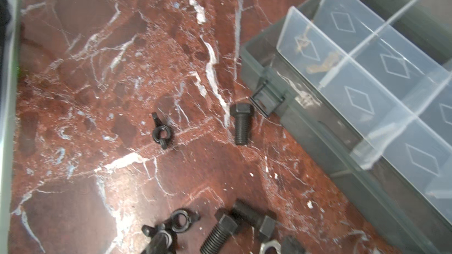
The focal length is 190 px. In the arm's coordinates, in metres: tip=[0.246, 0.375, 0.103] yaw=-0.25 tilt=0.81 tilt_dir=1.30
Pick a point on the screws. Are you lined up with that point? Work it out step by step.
Screws: pixel (241, 126)
Where the gripper would land if lowered straight down: (217, 229)
Offset right in the image ~ 0.025 m
Offset up in the image ~ 0.092 m
Image right, in the arm's axes = (cos(yaw), sin(yaw)) = (cos(-0.25), sin(-0.25)) = (0.969, -0.247)
Image up, in the arm's axes = (-sin(yaw), cos(yaw)) = (0.247, 0.969)
Move = offset right * image right + offset up * image up = 0.025 * (0.969, -0.247) + 0.092 * (0.247, 0.969) = (0.047, 0.083) m
New position = tip + move = (0.246, 0.375) + (0.047, 0.083) = (0.293, 0.458) m
Distance to move = sqrt(0.047**2 + 0.083**2) = 0.095 m
Lined up (within 0.02 m)? 0.095 >= 0.02, so no
